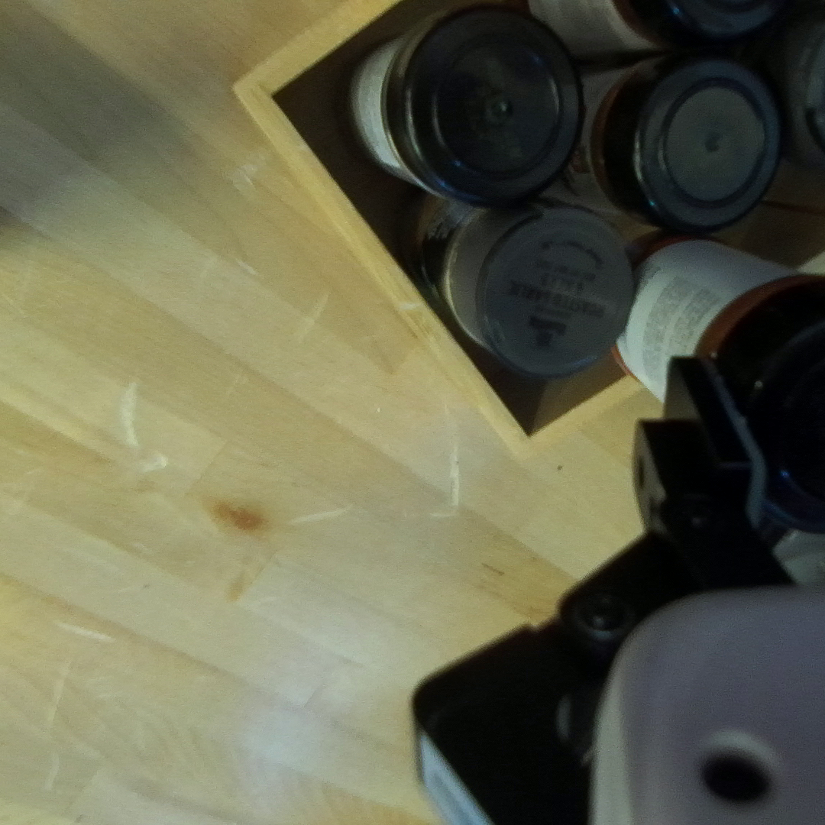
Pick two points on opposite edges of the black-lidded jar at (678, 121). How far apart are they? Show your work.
Actual size ≈ 4.1 cm
Edges: (651, 223), (696, 55)
Size in pixels = √((696 − 651)² + (223 − 55)²) = 174 px
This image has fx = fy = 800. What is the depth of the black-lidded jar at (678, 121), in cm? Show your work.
Depth = focal length × actual size ÷ size in pixels = 800 × 4.1 ÷ 174 = 18.9 cm
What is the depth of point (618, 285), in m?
0.199
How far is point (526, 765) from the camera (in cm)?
9.3
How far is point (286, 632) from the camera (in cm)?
33.7
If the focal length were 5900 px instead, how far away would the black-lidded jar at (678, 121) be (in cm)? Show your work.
Depth = focal length × actual size ÷ size in pixels = 5900 × 4.1 ÷ 174 = 139.0 cm
